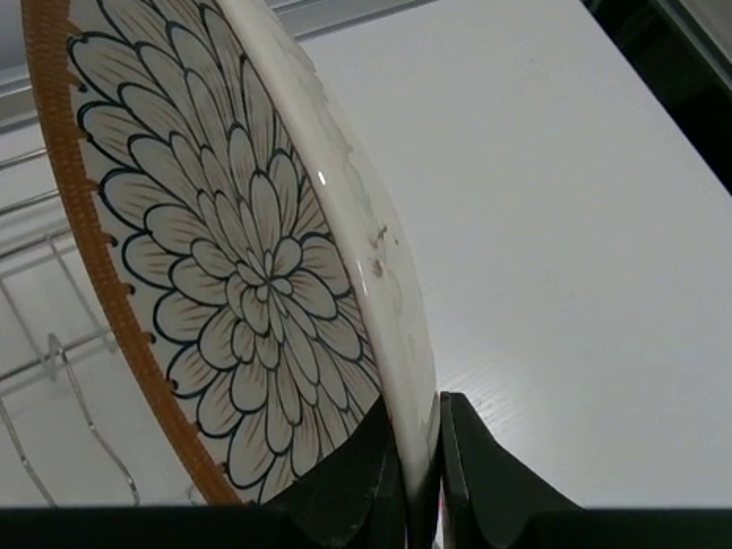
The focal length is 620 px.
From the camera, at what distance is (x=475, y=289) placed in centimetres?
41.0

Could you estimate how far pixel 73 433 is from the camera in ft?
1.104

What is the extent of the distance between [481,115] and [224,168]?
322mm

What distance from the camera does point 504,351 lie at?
0.395 m

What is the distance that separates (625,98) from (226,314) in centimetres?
41.9

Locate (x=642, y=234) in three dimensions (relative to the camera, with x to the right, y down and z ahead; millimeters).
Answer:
(210, -31, 454)

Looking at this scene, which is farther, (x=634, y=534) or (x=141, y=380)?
(x=141, y=380)

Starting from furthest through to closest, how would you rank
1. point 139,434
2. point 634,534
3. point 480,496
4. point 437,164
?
point 437,164
point 139,434
point 480,496
point 634,534

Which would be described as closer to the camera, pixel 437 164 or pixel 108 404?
pixel 108 404

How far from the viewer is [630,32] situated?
2.416ft

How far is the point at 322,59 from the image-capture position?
470mm

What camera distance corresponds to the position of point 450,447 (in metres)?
0.104

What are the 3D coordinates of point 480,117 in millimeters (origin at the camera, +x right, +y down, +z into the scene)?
(87, -118, 473)

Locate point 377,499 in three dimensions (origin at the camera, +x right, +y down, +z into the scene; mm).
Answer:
(2, 31, 84)

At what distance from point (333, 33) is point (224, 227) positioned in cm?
32.3

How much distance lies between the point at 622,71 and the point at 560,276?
0.217 m

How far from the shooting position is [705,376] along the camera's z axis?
41.2cm

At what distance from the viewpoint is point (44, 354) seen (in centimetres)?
35.2

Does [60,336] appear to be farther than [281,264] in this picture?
Yes

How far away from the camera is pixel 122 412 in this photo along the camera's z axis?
0.345m

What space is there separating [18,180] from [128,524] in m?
0.412

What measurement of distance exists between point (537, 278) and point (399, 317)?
1.109ft

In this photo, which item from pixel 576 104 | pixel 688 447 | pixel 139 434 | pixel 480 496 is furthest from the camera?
pixel 576 104
